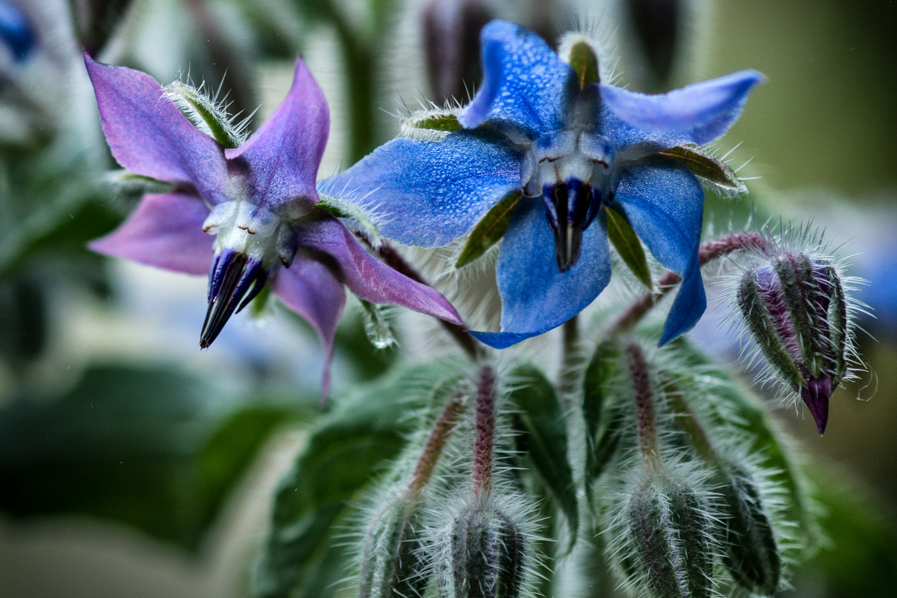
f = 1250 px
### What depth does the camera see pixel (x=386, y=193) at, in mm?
Roughly 76mm.

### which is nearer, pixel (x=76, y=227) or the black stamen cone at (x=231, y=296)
The black stamen cone at (x=231, y=296), by the look of it.

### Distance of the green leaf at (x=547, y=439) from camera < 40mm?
no

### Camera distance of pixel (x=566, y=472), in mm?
About 85mm from the camera.

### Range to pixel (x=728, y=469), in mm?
Its depth is about 85mm.

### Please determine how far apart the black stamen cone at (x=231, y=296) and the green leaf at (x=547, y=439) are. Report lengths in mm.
Looks like 25mm.

